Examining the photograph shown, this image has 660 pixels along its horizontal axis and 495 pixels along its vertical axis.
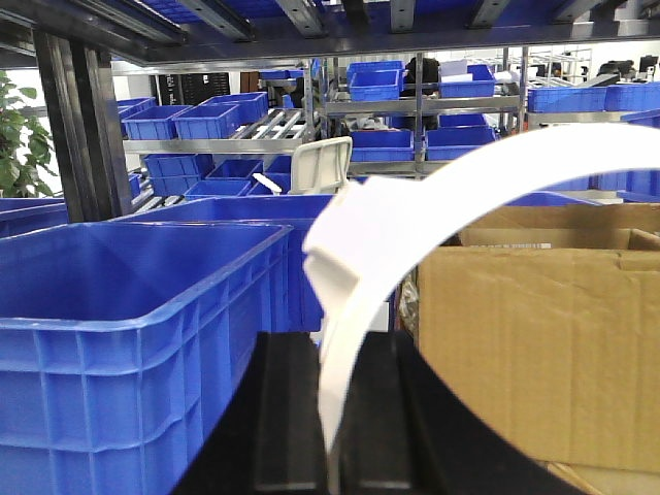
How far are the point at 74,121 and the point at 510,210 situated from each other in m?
0.758

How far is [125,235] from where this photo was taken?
0.715 meters

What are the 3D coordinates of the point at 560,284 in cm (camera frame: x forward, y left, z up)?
(35.4, -16.2, -3.7)

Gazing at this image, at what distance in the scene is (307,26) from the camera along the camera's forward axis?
904 millimetres

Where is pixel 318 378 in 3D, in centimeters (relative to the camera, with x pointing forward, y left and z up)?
(9.5, 0.2, -2.8)

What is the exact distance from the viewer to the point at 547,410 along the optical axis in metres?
0.366

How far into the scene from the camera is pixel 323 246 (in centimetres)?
10.1

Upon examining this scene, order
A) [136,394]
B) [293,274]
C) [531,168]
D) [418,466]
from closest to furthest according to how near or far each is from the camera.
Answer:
[418,466] → [531,168] → [136,394] → [293,274]

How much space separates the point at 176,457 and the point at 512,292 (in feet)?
0.858

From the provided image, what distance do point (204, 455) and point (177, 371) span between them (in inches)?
11.09

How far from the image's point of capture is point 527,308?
362 mm

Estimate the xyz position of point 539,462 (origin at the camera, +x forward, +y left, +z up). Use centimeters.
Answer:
(37.7, -15.6, -17.1)

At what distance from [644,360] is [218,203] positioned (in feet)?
2.990

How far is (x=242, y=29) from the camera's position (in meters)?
0.934

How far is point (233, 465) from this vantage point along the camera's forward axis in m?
0.073

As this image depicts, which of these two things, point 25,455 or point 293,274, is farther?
point 293,274

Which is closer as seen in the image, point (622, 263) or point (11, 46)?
point (622, 263)

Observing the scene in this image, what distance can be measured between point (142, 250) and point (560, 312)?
55.8cm

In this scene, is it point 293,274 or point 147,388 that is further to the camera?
point 293,274

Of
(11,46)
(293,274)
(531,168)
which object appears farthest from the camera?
(11,46)

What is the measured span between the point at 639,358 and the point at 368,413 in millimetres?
333

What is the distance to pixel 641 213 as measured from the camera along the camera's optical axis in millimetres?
581

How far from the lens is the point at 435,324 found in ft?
1.247
